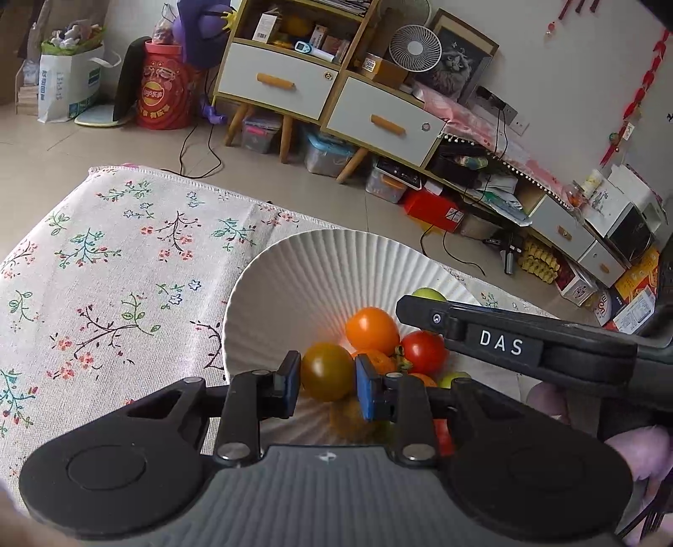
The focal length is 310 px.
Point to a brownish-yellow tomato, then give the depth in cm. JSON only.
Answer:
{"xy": [326, 370], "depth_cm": 14.1}

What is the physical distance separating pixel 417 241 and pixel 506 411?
1.03 m

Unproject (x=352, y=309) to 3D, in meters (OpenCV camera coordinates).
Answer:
(0.018, 0.016, 0.225)

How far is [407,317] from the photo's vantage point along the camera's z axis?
0.18m

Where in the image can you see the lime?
(426, 292)

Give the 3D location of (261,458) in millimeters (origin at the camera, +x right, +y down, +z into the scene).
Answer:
(-15, 38, 61)

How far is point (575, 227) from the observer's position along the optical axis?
1.09 metres

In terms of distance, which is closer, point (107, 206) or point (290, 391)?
point (290, 391)

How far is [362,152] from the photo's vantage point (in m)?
1.03

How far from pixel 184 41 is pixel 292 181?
0.65 meters

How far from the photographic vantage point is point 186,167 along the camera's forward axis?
2.811 feet

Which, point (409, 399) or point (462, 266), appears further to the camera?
point (462, 266)

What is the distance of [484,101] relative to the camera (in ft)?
3.35

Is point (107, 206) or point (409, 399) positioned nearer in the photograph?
point (409, 399)

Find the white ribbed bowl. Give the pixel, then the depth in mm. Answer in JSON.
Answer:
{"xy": [290, 274], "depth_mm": 201}

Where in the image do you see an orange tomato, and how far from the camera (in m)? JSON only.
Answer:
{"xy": [372, 330], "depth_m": 0.196}

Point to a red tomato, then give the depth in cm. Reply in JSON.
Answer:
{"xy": [425, 351], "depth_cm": 19.2}

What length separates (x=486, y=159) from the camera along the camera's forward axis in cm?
95.1

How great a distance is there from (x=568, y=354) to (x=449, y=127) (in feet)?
3.41

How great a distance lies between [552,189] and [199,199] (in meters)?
1.32

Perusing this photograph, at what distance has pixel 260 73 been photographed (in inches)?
31.56

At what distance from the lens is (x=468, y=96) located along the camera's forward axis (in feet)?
3.35

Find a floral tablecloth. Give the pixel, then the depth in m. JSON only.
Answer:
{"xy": [105, 274], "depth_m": 0.181}
